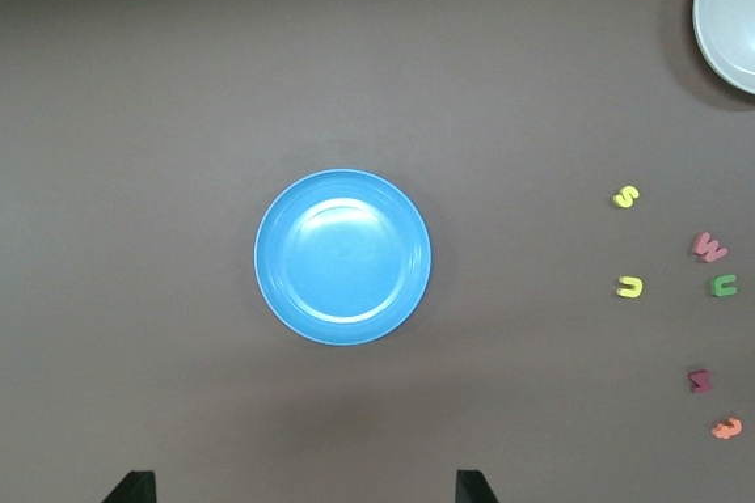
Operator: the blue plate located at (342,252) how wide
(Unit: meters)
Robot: My estimate is 0.197 meters.
